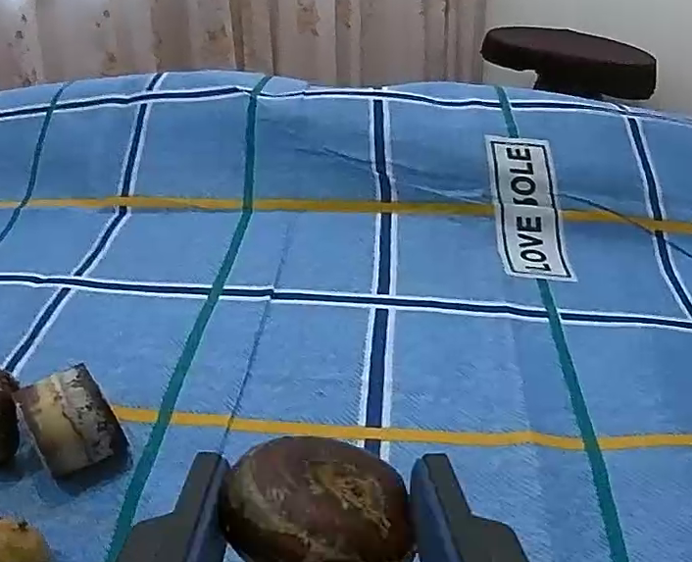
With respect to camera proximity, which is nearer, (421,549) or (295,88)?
(421,549)

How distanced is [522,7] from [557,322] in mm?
2346

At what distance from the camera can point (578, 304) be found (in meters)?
0.266

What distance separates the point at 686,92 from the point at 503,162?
2.167 m

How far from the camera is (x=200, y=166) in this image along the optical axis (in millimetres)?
347

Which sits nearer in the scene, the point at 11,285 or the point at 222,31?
the point at 11,285

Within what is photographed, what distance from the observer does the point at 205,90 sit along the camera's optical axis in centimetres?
36.4

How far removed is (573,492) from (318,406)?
0.307ft

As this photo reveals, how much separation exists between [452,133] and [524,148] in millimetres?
42

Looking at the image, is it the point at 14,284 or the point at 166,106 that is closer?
the point at 14,284

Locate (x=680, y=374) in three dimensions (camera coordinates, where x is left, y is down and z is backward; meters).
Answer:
(-0.141, 0.037, -0.223)

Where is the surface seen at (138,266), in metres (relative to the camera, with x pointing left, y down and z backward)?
(0.105, -0.008, -0.293)

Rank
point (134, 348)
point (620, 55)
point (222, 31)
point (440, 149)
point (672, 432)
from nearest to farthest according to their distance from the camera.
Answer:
point (672, 432)
point (134, 348)
point (440, 149)
point (222, 31)
point (620, 55)

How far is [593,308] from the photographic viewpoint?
0.263 metres

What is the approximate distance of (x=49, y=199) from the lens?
1.153 feet

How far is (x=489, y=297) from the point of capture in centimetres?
26.9

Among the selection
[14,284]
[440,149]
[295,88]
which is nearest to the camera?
[14,284]

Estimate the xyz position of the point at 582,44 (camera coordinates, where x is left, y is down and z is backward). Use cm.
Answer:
(-82.1, -82.1, -185.6)

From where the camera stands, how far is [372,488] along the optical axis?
0.108 meters

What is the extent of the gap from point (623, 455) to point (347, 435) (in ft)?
0.319

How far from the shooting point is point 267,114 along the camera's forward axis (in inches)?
13.64

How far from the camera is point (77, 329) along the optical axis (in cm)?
25.0

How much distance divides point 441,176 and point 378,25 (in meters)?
1.779
